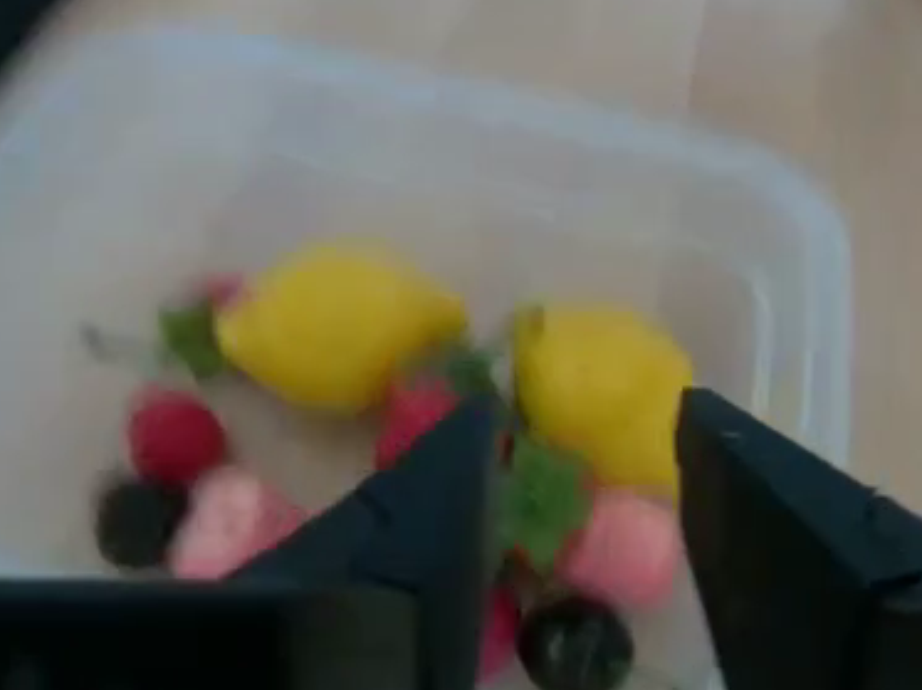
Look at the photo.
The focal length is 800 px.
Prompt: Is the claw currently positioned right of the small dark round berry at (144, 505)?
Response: yep

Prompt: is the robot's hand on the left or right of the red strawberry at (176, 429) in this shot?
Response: right

